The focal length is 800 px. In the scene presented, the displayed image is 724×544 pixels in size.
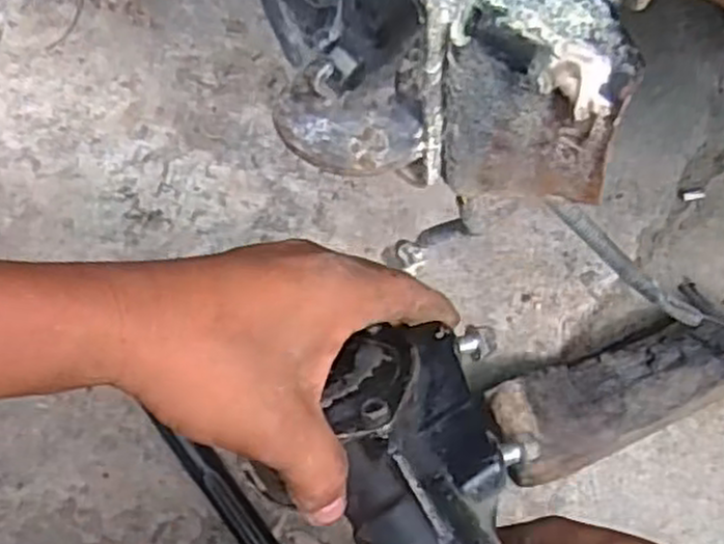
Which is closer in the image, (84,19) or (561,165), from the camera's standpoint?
(561,165)

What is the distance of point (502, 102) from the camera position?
272 millimetres

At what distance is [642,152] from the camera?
0.819 m

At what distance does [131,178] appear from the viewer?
800 millimetres

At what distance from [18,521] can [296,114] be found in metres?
0.535

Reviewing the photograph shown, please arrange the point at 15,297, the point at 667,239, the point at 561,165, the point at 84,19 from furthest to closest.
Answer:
the point at 84,19 > the point at 667,239 > the point at 561,165 > the point at 15,297

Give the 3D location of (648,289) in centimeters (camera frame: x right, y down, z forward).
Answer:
(16.3, 1.1, 44.5)

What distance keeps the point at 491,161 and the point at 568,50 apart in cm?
7.2

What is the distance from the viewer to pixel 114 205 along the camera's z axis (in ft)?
2.585

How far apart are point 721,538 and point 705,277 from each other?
251mm

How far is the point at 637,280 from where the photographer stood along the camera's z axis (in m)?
0.443

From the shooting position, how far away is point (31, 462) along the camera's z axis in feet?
2.285

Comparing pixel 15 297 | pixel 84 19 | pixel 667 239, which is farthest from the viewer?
pixel 84 19

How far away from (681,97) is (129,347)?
737 mm

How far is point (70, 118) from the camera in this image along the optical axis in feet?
2.728

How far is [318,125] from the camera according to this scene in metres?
0.314

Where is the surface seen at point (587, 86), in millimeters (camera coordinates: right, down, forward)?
(68, -54, 240)

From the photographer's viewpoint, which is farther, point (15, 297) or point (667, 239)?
point (667, 239)

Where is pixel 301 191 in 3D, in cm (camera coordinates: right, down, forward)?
(-5.8, -7.6, 79.4)

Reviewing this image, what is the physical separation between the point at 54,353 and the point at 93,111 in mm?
627

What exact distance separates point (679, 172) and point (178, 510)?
0.587 metres

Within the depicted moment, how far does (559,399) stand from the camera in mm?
645
